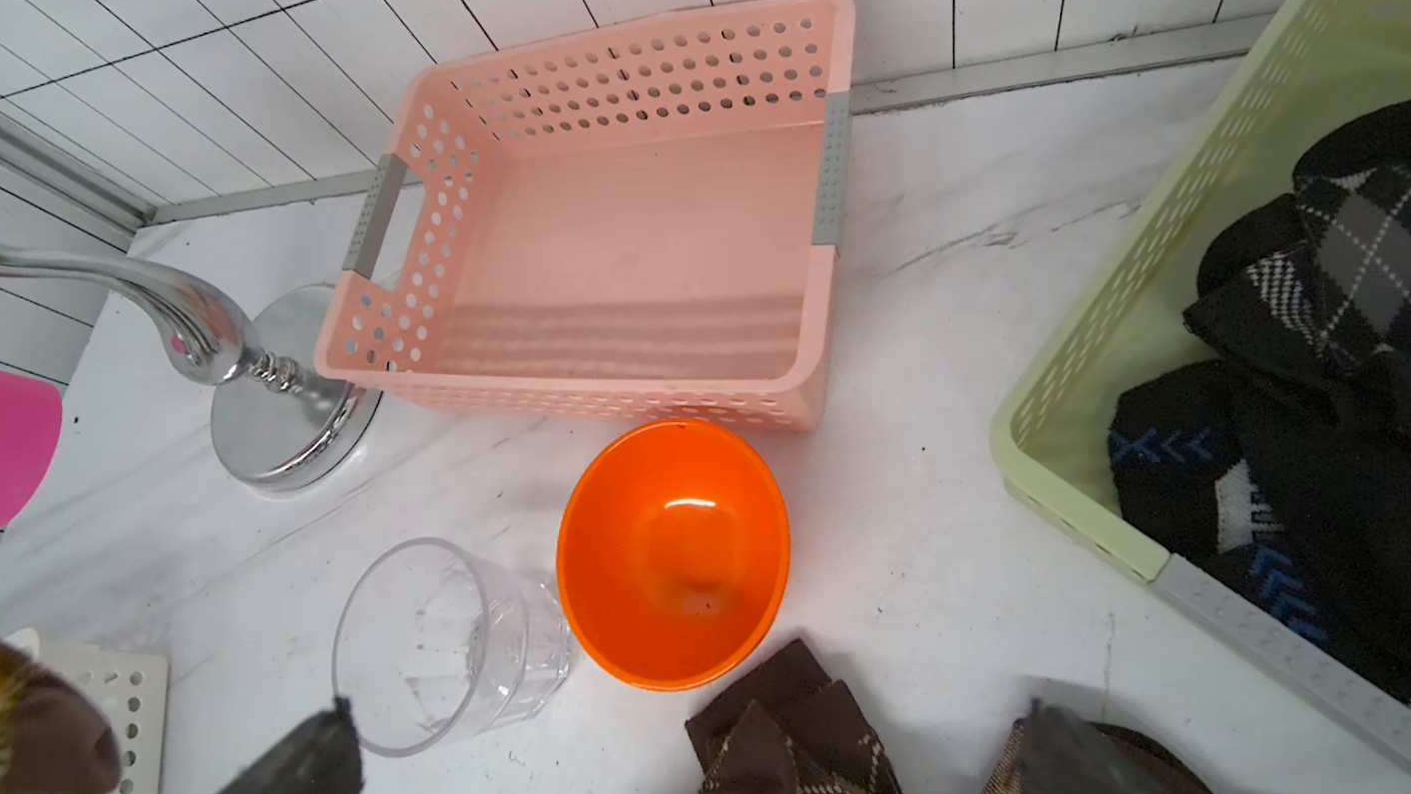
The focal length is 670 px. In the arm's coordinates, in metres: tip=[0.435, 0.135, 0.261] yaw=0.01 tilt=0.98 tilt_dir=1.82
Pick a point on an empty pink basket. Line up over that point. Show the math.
Empty pink basket: pixel (636, 234)
Where the gripper would land: (864, 745)
Error right in the picture ≈ -0.116 m
Error up in the picture ≈ 0.278 m
Picture right, in the arm's axes = (cos(yaw), sin(yaw)) = (cos(0.01), sin(0.01)) = (1.000, 0.010)
Picture up, in the arm's axes = (-sin(yaw), cos(yaw)) = (-0.010, 1.000)
Move = error right × picture right + error up × picture up = -0.116 × (1.000, 0.010) + 0.278 × (-0.010, 1.000) = (-0.119, 0.277) m
New position = tip + move = (0.435, 0.135) + (-0.119, 0.277) = (0.316, 0.412) m
Length of the move = √((-0.119)² + 0.277²) = 0.301 m
Lined up before the move (within 0.02 m)? 0.301 ≥ 0.02, so no
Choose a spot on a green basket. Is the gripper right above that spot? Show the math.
Green basket: pixel (1103, 307)
Where the gripper would land: (864, 745)
Error right in the picture ≈ 0.115 m
Error up in the picture ≈ 0.146 m
Picture right, in the arm's axes = (cos(yaw), sin(yaw)) = (cos(0.01), sin(0.01)) = (1.000, 0.010)
Picture up, in the arm's axes = (-sin(yaw), cos(yaw)) = (-0.010, 1.000)
Move = error right × picture right + error up × picture up = 0.115 × (1.000, 0.010) + 0.146 × (-0.010, 1.000) = (0.114, 0.147) m
New position = tip + move = (0.435, 0.135) + (0.114, 0.147) = (0.549, 0.282) m
Length of the move = √(0.114² + 0.147²) = 0.186 m
Lined up (within 0.02 m)? 0.186 ≥ 0.02, so no
